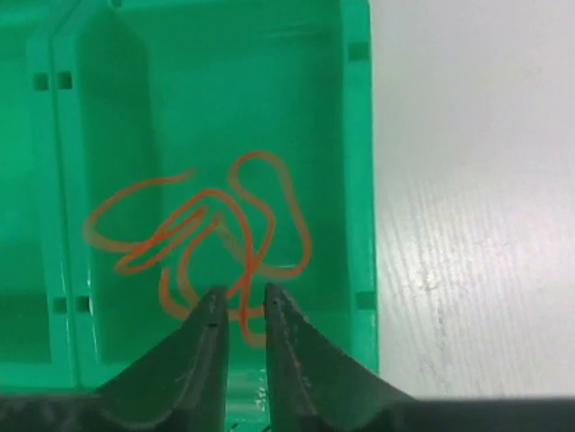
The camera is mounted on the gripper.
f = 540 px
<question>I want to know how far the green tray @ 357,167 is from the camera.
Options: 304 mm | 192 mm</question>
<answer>192 mm</answer>
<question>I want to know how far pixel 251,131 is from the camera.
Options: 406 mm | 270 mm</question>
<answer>270 mm</answer>
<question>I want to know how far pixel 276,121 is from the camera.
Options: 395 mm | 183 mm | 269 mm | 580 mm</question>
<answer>269 mm</answer>
